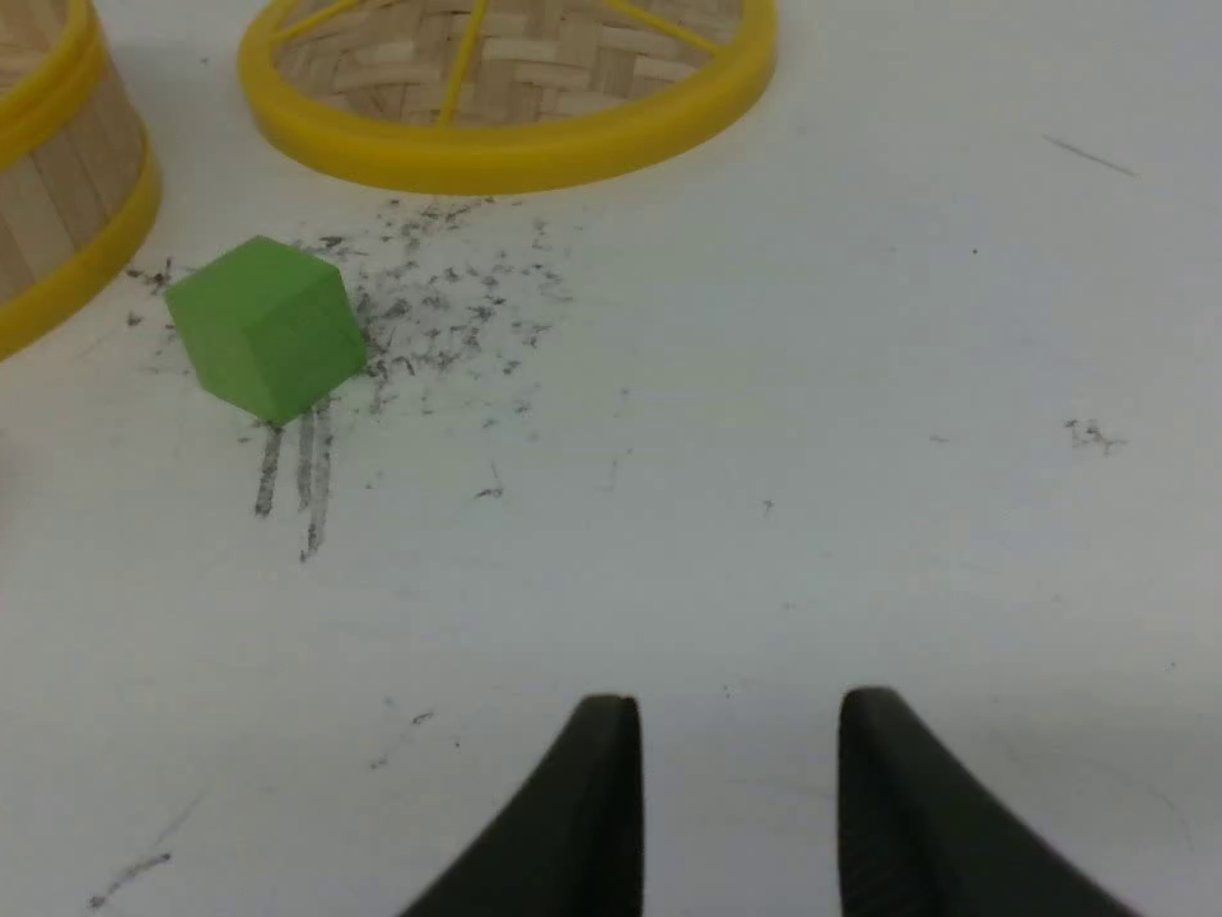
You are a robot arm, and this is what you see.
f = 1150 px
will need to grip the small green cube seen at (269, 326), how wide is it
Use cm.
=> 5.0 cm
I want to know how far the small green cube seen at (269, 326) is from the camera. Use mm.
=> 313 mm
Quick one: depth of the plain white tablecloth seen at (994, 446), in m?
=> 0.314 m
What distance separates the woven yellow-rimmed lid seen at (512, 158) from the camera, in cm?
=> 40.3 cm
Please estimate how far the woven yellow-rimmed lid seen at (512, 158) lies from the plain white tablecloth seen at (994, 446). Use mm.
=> 199 mm
